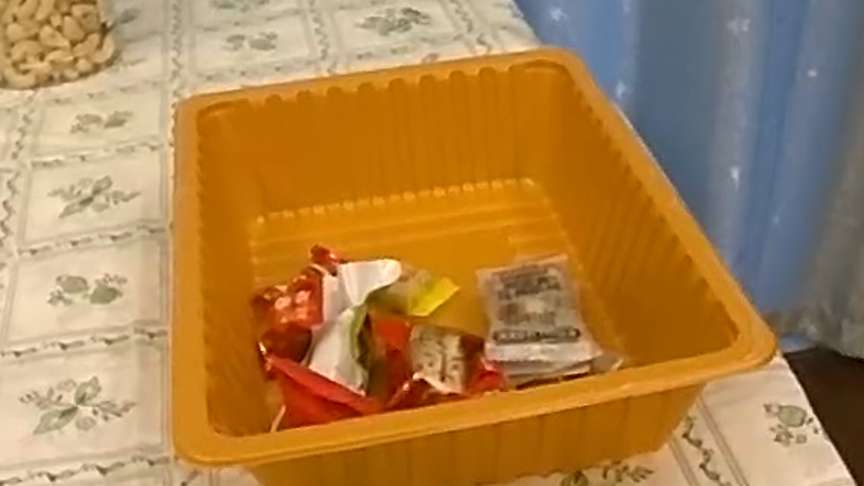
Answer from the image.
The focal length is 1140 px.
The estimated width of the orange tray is 0.213 m.
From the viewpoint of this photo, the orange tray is 0.608 m away.
